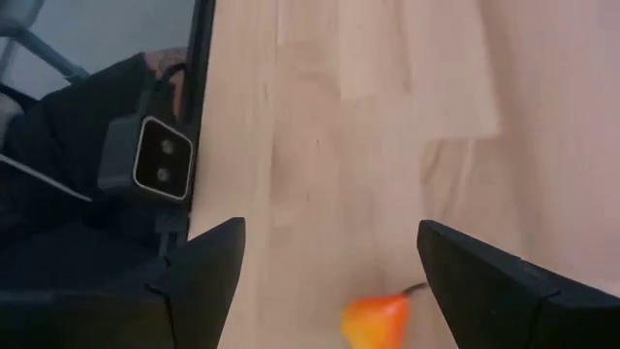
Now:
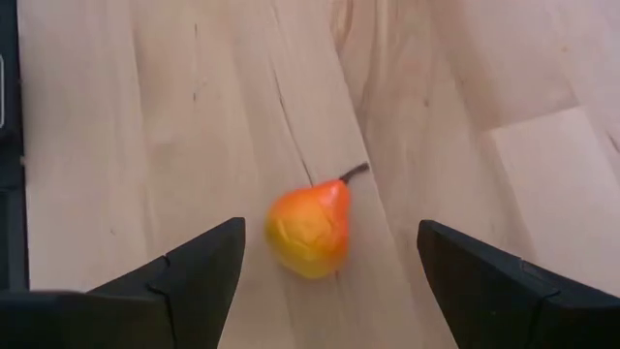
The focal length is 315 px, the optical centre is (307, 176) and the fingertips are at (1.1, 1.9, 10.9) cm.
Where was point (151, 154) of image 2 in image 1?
[271, 234]
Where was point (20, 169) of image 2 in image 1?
[186, 221]
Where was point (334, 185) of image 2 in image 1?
[397, 301]
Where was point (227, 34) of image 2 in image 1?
[340, 152]
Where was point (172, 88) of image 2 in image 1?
[293, 186]
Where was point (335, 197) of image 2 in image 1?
[395, 313]
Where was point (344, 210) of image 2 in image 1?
[401, 325]
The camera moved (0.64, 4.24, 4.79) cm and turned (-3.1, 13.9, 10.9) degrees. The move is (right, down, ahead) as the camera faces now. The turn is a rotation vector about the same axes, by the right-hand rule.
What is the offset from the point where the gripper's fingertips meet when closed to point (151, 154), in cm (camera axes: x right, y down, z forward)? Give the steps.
In image 1: (271, 234)
Lens distortion: small
Corrected for the turn = (271, 234) rotated by (3.1, -13.9, -10.9) degrees = (202, 233)
Disparity in y = 233 - 154 = 79 px
Pixels from centre = 233 - 176 = 57 px
Depth = (focal length * move down - pixels from centre * move ahead) / disparity = (315 * 4.24 - 57 * 4.79) / 79 = (1335.6 - 273.03) / 79 = 1062.57 / 79 = 13.5 cm
Right of the camera = (x - centre x) * depth / focal length = (151 - 307) * 13.5 / 315 = -6.7 cm
Down from the camera = (y - centre y) * depth / focal length = (154 - 176) * 13.5 / 315 = -0.9 cm
Offset = (right, down, depth) - fingertips = (-6.7, -0.9, 13.5) - (1.1, 1.9, 10.9) = (-7.8, -2.8, 2.6) cm
Would the fingertips close on that exact spot? no
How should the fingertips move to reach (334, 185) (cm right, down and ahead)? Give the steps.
In image 1: (397, 301)
Lens distortion: small
Corrected for the turn = (397, 301) rotated by (3.1, -13.9, -10.9) degrees = (337, 266)
Disparity in y = 266 - 185 = 81 px
Pixels from centre = 266 - 176 = 90 px
Depth = (focal length * move down - pixels from centre * move ahead) / disparity = (315 * 4.24 - 90 * 4.79) / 81 = (1335.6 - 431.1) / 81 = 904.5 / 81 = 11.2 cm
Right of the camera = (x - centre x) * depth / focal length = (334 - 307) * 11.2 / 315 = 1.0 cm
Down from the camera = (y - centre y) * depth / focal length = (185 - 176) * 11.2 / 315 = 0.3 cm
Offset = (right, down, depth) - fingertips = (1.0, 0.3, 11.2) - (1.1, 1.9, 10.9) = (-0.1, -1.6, 0.3) cm
Would the fingertips close on that exact spot? maybe
